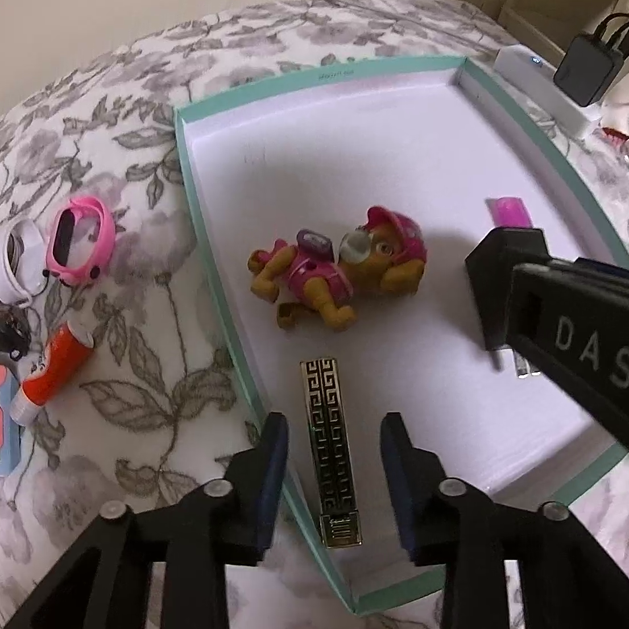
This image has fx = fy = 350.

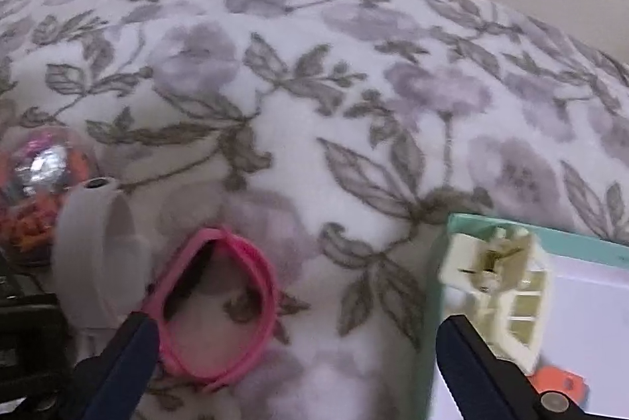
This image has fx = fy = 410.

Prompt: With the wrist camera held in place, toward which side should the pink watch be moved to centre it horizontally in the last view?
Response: right

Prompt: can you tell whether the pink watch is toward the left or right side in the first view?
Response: left

